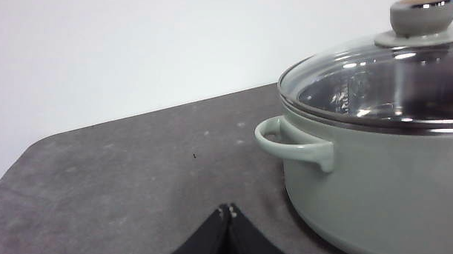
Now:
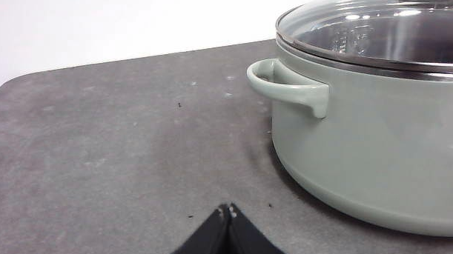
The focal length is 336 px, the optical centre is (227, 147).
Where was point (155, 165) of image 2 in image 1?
[175, 220]
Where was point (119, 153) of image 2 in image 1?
[140, 210]
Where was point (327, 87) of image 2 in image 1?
[331, 144]
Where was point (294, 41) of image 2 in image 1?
[297, 103]
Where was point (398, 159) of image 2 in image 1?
[408, 209]
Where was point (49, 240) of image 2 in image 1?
out of view
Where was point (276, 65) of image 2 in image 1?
[281, 122]
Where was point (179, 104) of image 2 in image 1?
[194, 155]
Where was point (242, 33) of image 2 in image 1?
[249, 79]
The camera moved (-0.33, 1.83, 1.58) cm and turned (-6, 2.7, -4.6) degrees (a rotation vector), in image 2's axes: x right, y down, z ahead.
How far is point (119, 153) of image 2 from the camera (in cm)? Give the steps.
Same point in image 1: (140, 210)
Lens distortion: small
Without the rotation = (140, 210) rotated by (6, -2.7, 4.6) degrees = (121, 167)
Shift in y = 167 - 153 = 14 px
Pixels from centre = 167 - 147 = 20 px
Depth = (focal length * move down - pixels from centre * move ahead) / shift = (336 * 1.83 - 20 * 1.58) / 14 = (614.88 - 31.6) / 14 = 583.28 / 14 = 41.7 cm
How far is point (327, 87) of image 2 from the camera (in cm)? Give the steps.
Same point in image 1: (331, 144)
Lens distortion: small
Without the rotation = (331, 144) rotated by (6, -2.7, 4.6) degrees = (316, 117)
Shift in y = 117 - 87 = 30 px
Pixels from centre = 117 - 147 = -30 px
Depth = (focal length * move down - pixels from centre * move ahead) / shift = (336 * 1.83 - (-30) * 1.58) / 30 = (614.88 - (-47.4)) / 30 = 662.28 / 30 = 22.1 cm
